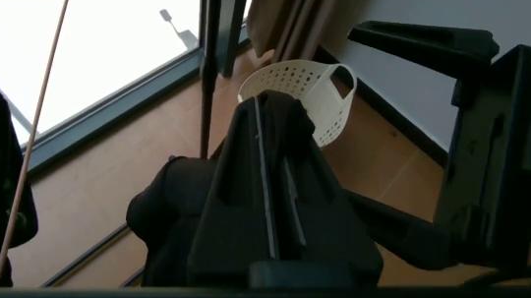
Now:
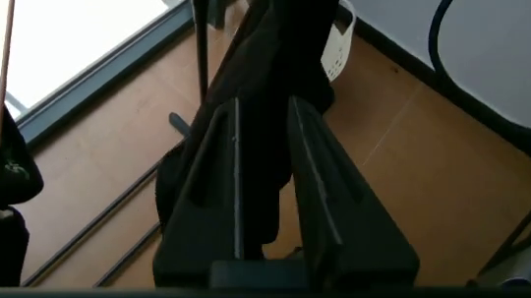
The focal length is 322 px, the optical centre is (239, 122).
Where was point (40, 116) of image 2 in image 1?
[46, 145]
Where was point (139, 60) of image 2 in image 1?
[147, 100]
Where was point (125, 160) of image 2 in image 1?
[120, 198]
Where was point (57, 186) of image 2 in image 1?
[50, 217]
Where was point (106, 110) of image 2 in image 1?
[109, 146]
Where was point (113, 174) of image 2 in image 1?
[107, 211]
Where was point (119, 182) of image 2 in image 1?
[111, 219]
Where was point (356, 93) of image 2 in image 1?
[353, 153]
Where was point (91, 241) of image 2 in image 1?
[75, 278]
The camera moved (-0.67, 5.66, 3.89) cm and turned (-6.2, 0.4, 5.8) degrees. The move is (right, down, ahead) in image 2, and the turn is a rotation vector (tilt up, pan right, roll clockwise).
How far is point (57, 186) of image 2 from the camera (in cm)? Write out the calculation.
In image 1: (50, 217)
Lens distortion: small
With the camera's turn undone = (50, 217) rotated by (6.2, -0.4, -5.8) degrees = (61, 199)
Disparity in y = 199 − 186 = 13 px
Pixels from centre = 199 − 122 = 77 px
Depth = (focal length × move down − pixels from centre × move ahead) ÷ disparity = (322 × 5.66 − 77 × 3.89) ÷ 13 = (1822.52 − 299.53) ÷ 13 = 1522.99 ÷ 13 = 117.2 cm
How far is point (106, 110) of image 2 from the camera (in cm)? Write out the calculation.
In image 1: (109, 146)
Lens distortion: small
With the camera's turn undone = (109, 146) rotated by (6.2, -0.4, -5.8) degrees = (108, 124)
Disparity in y = 124 − 110 = 14 px
Pixels from centre = 124 − 122 = 2 px
Depth = (focal length × move down − pixels from centre × move ahead) ÷ disparity = (322 × 5.66 − 2 × 3.89) ÷ 14 = (1822.52 − 7.78) ÷ 14 = 1814.74 ÷ 14 = 129.6 cm
